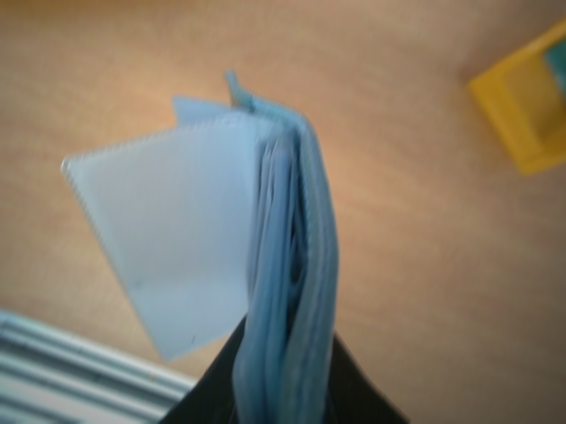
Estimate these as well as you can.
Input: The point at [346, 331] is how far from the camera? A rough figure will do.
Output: about 15 inches
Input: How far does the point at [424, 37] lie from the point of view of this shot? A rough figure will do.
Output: about 15 inches
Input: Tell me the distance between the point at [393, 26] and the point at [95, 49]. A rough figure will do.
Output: about 13 inches
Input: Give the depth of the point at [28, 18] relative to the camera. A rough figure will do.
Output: about 14 inches
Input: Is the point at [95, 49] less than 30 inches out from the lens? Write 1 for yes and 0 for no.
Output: 1
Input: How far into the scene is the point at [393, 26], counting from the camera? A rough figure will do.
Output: about 15 inches
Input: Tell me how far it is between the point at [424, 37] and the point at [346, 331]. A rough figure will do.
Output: about 13 inches
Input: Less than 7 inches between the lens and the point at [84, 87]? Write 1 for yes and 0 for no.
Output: 0
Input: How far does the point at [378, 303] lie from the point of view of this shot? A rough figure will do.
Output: about 15 inches
